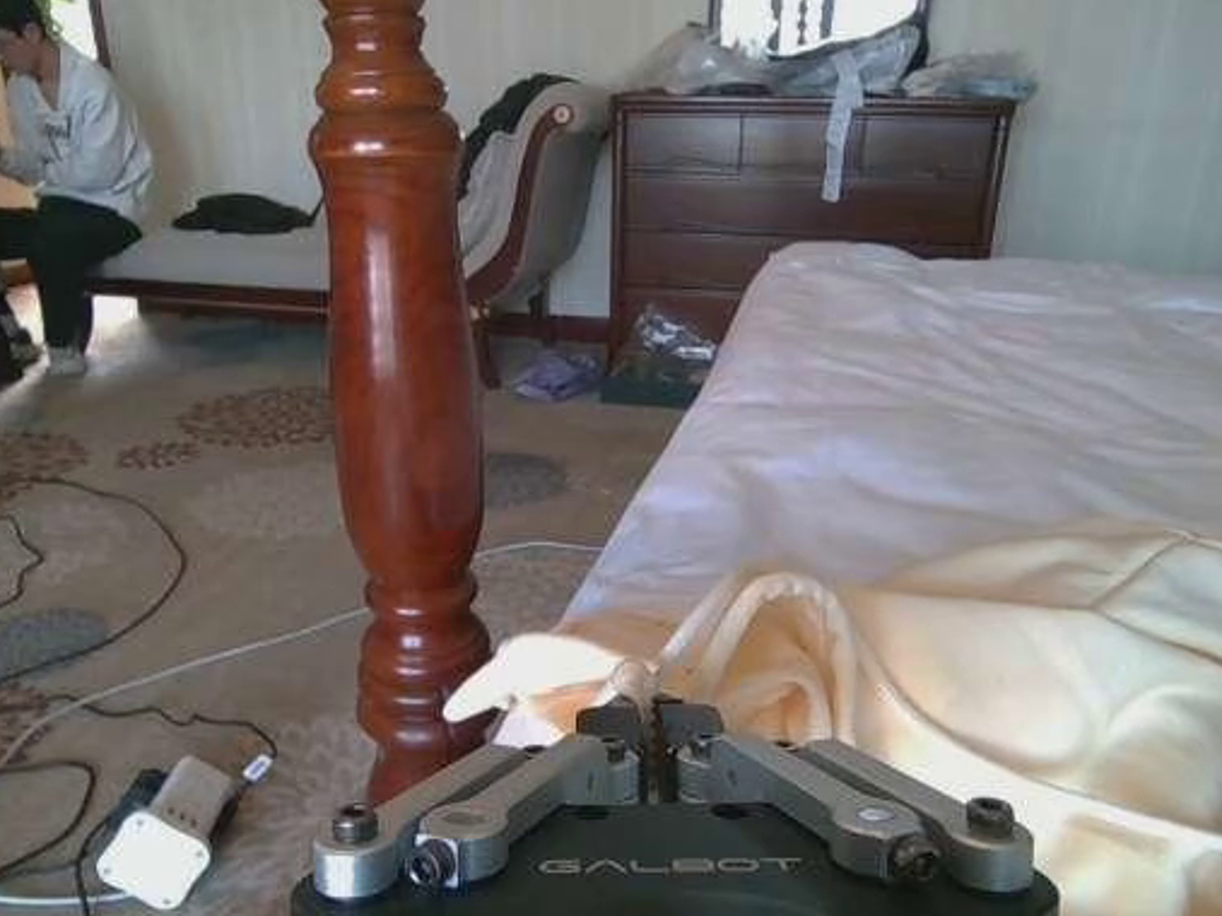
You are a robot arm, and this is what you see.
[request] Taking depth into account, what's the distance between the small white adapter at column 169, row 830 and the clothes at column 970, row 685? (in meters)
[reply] 1.011 meters.
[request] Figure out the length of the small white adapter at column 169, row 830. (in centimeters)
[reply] 17.4 centimeters.
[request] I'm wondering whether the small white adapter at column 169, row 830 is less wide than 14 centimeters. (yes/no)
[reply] Yes.
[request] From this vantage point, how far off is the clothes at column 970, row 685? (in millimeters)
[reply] 269 millimeters.
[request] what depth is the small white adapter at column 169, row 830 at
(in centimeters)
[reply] 104.3 centimeters.
